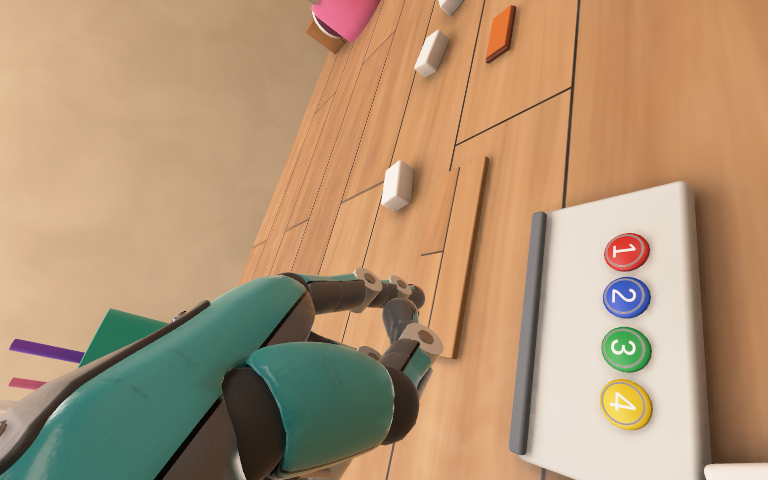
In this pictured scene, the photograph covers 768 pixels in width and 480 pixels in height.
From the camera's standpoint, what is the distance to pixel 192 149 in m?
1.769

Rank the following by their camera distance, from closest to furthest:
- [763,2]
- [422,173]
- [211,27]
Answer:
1. [763,2]
2. [422,173]
3. [211,27]

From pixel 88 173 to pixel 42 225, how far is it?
0.855ft

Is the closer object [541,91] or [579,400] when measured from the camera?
[579,400]

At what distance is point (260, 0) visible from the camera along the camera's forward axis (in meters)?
2.106

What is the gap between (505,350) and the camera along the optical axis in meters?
0.230

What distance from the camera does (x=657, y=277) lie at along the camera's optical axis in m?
0.166

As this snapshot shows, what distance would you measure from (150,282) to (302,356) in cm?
182.9

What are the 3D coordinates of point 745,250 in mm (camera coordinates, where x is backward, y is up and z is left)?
(-156, -4, -153)

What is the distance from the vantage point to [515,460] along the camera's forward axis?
0.650 ft

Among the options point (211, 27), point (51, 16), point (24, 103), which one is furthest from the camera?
point (211, 27)

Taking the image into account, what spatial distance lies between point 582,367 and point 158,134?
197.3 centimetres

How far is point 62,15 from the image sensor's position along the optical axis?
1.558 m

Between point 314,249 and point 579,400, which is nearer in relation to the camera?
point 579,400

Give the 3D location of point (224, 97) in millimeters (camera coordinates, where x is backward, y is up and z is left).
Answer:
(-1898, 735, 823)

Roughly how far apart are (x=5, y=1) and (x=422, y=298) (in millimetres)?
2233

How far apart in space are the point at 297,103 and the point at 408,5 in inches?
62.64

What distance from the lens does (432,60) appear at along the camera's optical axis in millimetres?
463

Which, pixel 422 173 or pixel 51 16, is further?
pixel 51 16

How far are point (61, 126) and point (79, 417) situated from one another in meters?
1.997

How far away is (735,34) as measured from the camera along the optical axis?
19.4 cm

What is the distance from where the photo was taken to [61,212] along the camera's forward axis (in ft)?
4.771

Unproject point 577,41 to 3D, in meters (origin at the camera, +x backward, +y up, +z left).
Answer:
(-0.287, 0.155, -0.151)
